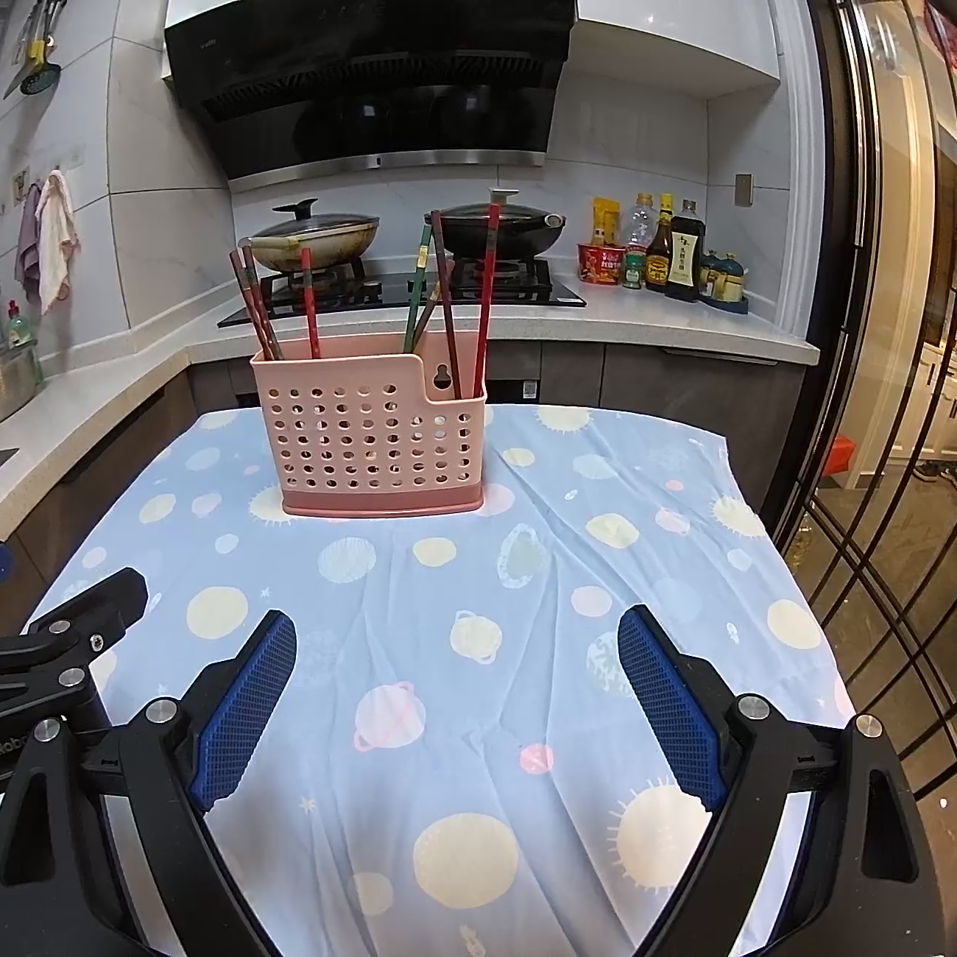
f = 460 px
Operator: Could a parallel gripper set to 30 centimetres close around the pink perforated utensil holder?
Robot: Yep.
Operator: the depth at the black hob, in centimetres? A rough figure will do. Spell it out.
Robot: Ninety-four centimetres.
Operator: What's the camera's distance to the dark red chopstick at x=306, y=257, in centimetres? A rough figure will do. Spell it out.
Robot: Thirty-four centimetres.
